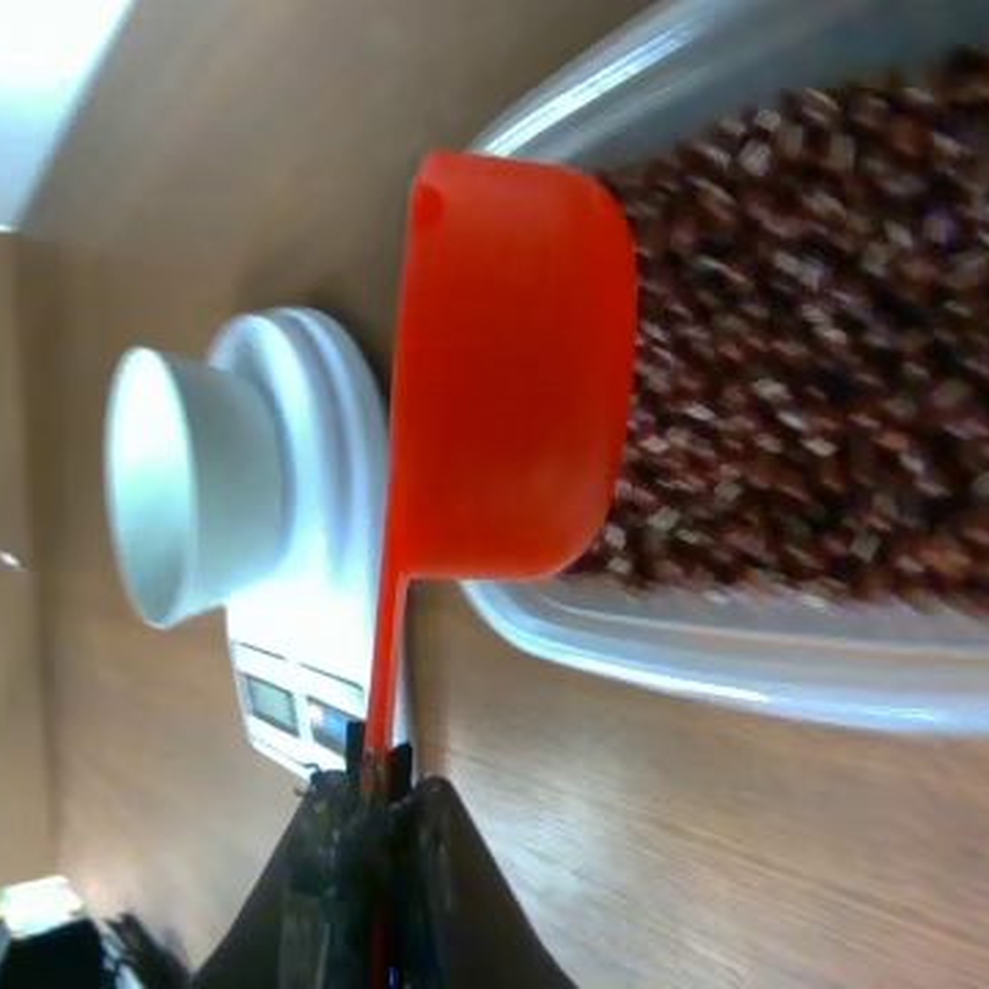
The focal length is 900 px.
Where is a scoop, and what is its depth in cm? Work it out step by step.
Position in the image: (520, 278)
Edges: (392, 452), (614, 469)
Size in pixels = sqrt((614 - 392)**2 + (469 - 452)**2) = 223 px
True size ~ 2.6 cm
Distance = focal length * true size / size in pixels = 900 * 2.6 / 223 = 10.5 cm
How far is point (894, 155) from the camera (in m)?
0.150
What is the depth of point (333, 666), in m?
0.384
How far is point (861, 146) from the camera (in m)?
0.154
